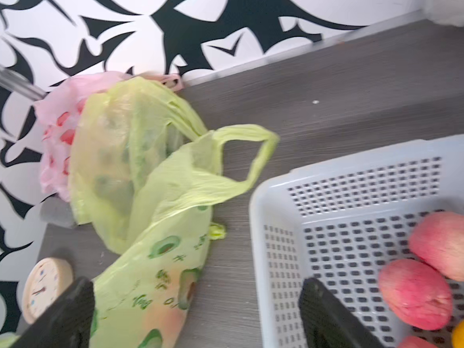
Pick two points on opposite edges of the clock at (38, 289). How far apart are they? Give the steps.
Real span ≈ 15.4 cm
Edges: (22, 306), (66, 260)
Span in pixels = sqrt((66 - 22)^2 + (306 - 260)^2) = 64 px
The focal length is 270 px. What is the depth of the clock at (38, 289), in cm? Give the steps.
Depth = focal length * real span / span in pixels = 270 * 15.4 / 64 = 65.0 cm
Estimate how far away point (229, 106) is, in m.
0.580
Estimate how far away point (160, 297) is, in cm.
34.9
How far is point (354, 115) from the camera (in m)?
0.434
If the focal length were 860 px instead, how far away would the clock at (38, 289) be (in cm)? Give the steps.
Depth = focal length * real span / span in pixels = 860 * 15.4 / 64 = 206.9 cm
